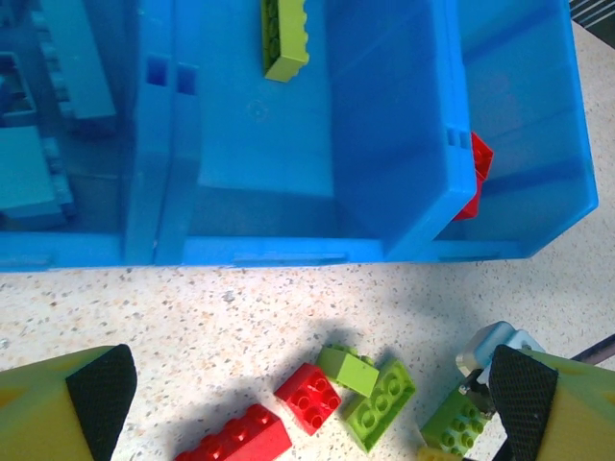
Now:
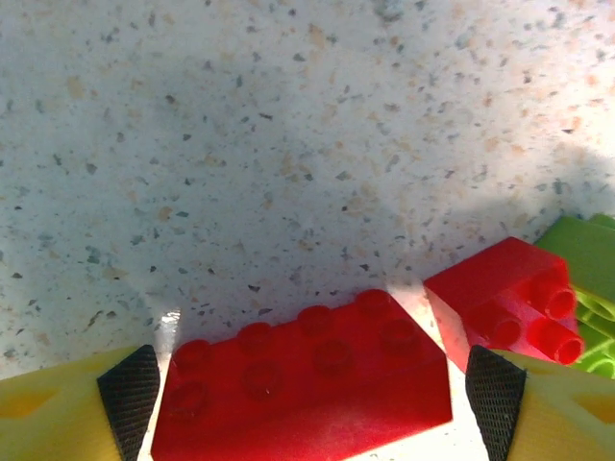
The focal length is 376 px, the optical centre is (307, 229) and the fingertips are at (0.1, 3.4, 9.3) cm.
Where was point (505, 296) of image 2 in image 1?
[302, 387]
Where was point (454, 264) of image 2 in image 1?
[284, 382]
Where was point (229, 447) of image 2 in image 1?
out of view
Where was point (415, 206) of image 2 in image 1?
[259, 363]
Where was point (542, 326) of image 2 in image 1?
[317, 395]
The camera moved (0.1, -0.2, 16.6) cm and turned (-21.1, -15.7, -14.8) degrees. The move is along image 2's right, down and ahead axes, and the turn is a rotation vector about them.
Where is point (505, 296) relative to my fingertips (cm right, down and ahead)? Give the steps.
Same point in image 1: (302, 387)
Lens distortion: small
Corrected for the turn = (302, 387) rotated by (21.1, 15.7, 14.8) degrees = (382, 249)
Shift in x = 382 - 505 = -123 px
Pixels from centre = 382 - 307 = 75 px
Depth = (focal length · move right - pixels from centre · move ahead) / shift = (376 · 0.1 - 75 · 16.6) / (-123) = (37.6 - 1245) / (-123) = -1207.4 / (-123) = 9.8 cm
Right of the camera = (x - centre x) · depth / focal length = (505 - 307) · 9.8 / 376 = 5.2 cm
Down from the camera = (y - centre y) · depth / focal length = (296 - 229) · 9.8 / 376 = 1.7 cm
Offset = (right, down, depth) - fingertips = (5.2, 1.7, 9.8) - (0.1, 3.4, 9.3) = (5.1, -1.7, 0.5) cm
Between the fingers? no
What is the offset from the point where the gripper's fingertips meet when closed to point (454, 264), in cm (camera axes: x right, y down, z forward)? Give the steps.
Same point in image 1: (284, 382)
Lens distortion: small
Corrected for the turn = (284, 382) rotated by (21.1, 15.7, 14.8) degrees = (367, 240)
Shift in x = 367 - 454 = -87 px
Pixels from centre = 367 - 307 = 60 px
Depth = (focal length · move right - pixels from centre · move ahead) / shift = (376 · 0.1 - 60 · 16.6) / (-87) = (37.6 - 996) / (-87) = -958.4 / (-87) = 11.0 cm
Right of the camera = (x - centre x) · depth / focal length = (454 - 307) · 11.0 / 376 = 4.3 cm
Down from the camera = (y - centre y) · depth / focal length = (264 - 229) · 11.0 / 376 = 1.0 cm
Offset = (right, down, depth) - fingertips = (4.3, 1.0, 11.0) - (0.1, 3.4, 9.3) = (4.2, -2.4, 1.7) cm
Between the fingers? no
